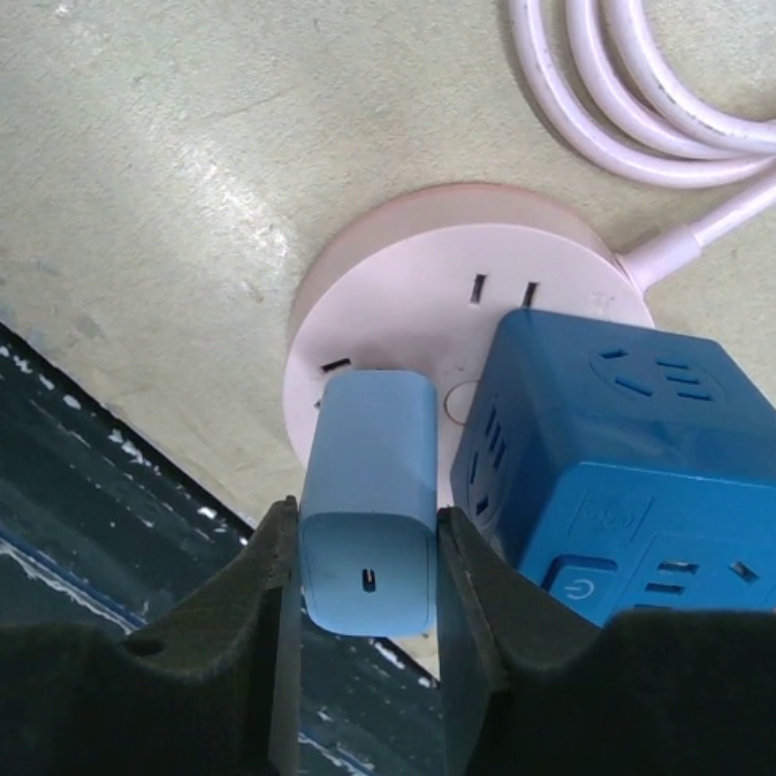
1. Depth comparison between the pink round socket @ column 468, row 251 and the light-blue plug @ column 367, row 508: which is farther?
the pink round socket
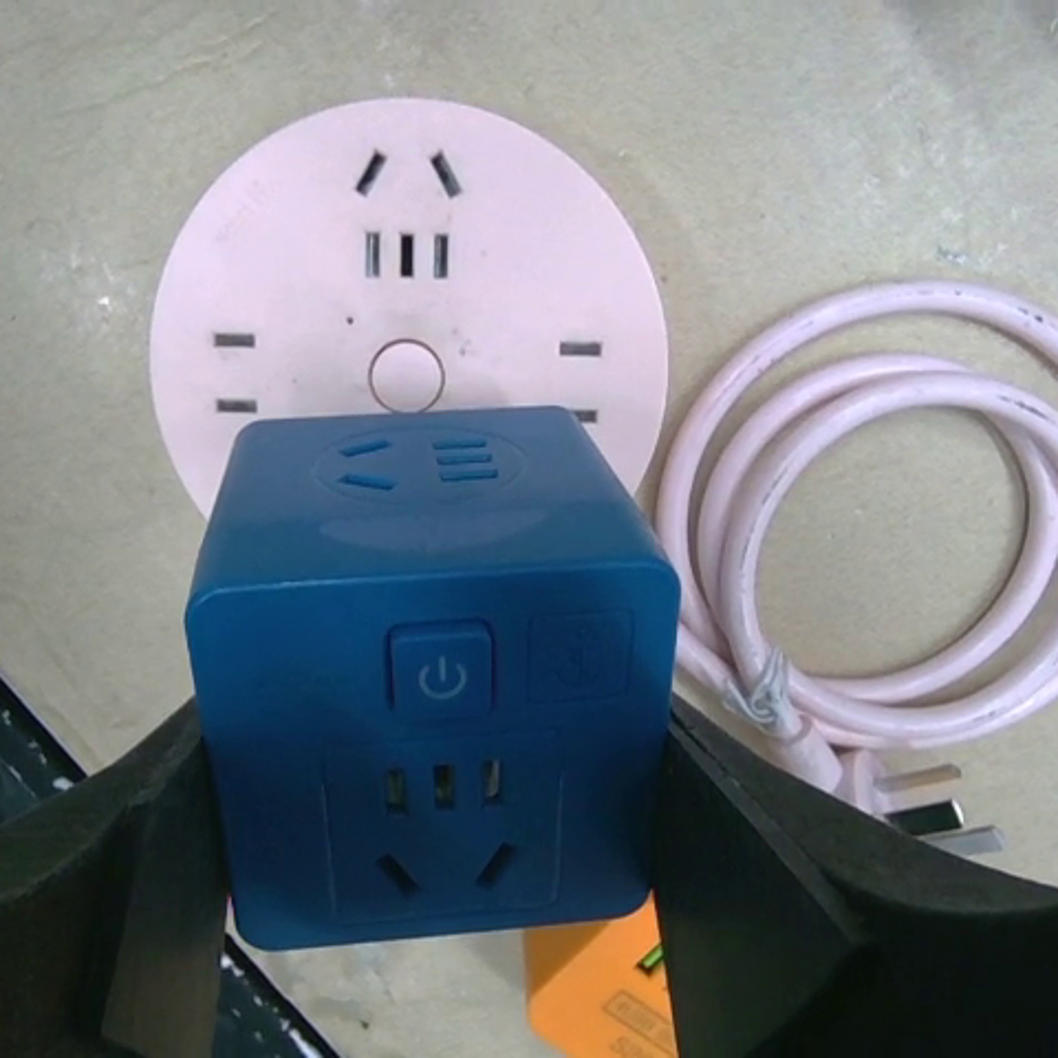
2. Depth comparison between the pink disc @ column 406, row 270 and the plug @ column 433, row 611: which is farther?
the pink disc
